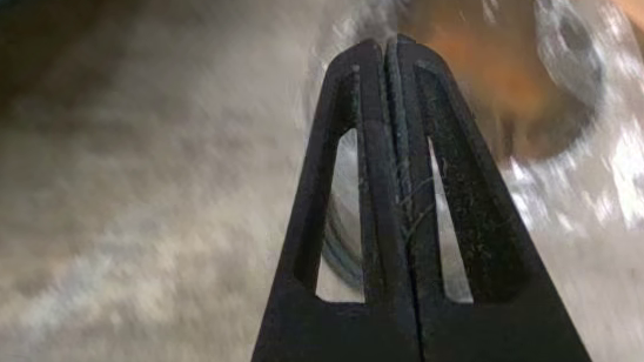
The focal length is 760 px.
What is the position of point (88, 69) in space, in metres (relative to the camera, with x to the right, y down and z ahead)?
(-0.278, -0.132, 0.881)

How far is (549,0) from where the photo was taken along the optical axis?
58.2 centimetres

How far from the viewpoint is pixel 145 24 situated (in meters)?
0.910

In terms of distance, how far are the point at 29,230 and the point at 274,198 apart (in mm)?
257

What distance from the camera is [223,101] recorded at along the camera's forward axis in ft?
2.872

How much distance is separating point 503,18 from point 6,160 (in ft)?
1.808

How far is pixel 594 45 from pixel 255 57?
0.442 metres

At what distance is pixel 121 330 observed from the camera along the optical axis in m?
0.768

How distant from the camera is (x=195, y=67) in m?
0.891

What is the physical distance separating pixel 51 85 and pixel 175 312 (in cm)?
30.9

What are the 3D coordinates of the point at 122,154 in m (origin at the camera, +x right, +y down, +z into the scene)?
(-0.224, -0.031, 0.839)

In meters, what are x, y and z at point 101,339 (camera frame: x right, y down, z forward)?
(-0.219, 0.153, 0.763)

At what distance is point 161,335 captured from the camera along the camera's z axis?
2.521 ft

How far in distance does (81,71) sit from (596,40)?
22.95 inches

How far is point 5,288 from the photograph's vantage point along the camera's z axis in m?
0.774

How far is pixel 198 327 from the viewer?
0.774 m

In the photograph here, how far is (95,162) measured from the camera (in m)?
0.833
